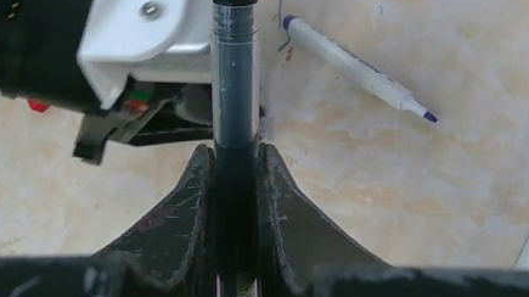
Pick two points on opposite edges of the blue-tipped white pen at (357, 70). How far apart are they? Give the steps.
Physical size: about 11.0 cm
Edges: (282, 21), (435, 121)
Apparent size = sqrt((435 - 282)^2 + (121 - 21)^2) = 183 px
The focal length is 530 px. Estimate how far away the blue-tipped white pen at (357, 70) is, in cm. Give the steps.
Distance from the camera = focal length * physical size / apparent size = 530 * 11.0 / 183 = 31.9 cm
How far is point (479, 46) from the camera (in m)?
0.29
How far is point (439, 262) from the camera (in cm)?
27.0
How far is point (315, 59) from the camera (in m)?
0.33
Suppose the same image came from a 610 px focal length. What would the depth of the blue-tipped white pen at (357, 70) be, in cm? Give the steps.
Distance from the camera = focal length * physical size / apparent size = 610 * 11.0 / 183 = 36.7 cm
